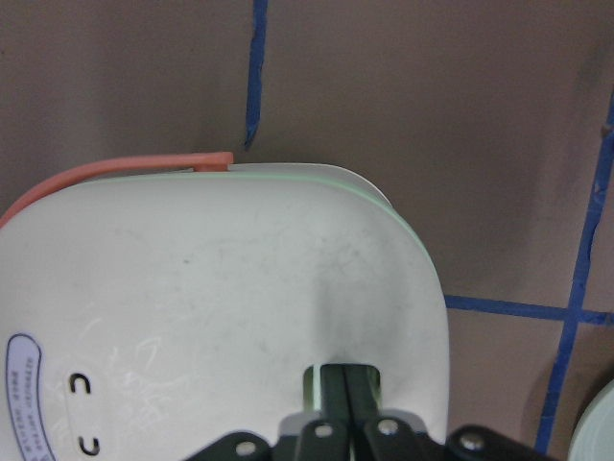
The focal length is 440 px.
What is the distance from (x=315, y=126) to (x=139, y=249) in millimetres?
191

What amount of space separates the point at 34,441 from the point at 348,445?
131 mm

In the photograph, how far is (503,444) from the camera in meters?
0.106

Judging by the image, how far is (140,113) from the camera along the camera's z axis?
32.4 centimetres

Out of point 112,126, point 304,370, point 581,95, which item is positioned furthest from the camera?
point 112,126

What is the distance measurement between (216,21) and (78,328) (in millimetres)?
233

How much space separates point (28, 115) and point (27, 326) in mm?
240

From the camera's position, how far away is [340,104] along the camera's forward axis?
1.011 feet

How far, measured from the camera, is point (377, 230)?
14.5 cm

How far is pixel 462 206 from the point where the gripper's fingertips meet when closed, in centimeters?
19.7

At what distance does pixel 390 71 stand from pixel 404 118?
33 mm

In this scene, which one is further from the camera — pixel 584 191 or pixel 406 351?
pixel 584 191

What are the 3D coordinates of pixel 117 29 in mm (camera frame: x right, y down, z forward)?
(-138, -140, 312)

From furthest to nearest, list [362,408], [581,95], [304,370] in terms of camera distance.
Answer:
[581,95], [304,370], [362,408]

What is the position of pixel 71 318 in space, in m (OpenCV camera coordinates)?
(-0.084, 0.032, 0.155)

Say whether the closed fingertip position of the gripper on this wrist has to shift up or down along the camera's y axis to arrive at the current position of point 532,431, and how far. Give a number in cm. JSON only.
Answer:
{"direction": "down", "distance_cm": 10.0}

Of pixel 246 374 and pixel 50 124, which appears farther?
pixel 50 124

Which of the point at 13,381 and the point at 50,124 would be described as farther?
the point at 50,124

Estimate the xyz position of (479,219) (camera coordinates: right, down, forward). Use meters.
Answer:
(0.118, -0.006, 0.315)

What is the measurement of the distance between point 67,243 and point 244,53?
202 millimetres

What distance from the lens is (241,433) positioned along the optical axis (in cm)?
11.0

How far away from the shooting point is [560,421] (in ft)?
1.122

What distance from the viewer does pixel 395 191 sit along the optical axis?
1.040ft

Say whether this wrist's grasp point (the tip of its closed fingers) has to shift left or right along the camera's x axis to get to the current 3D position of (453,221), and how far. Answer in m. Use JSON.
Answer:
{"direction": "right", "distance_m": 0.090}

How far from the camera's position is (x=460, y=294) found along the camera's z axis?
0.329 meters

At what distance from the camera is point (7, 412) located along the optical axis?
0.165 m

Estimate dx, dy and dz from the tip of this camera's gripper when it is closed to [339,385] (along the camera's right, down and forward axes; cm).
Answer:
(-0.2, -0.9, -1.7)
